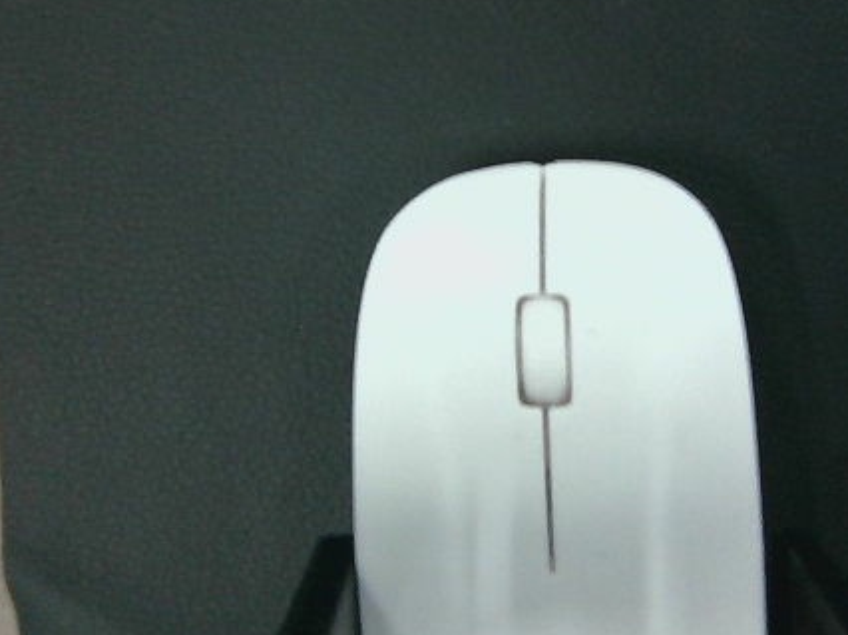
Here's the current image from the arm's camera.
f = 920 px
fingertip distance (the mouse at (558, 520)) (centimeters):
4
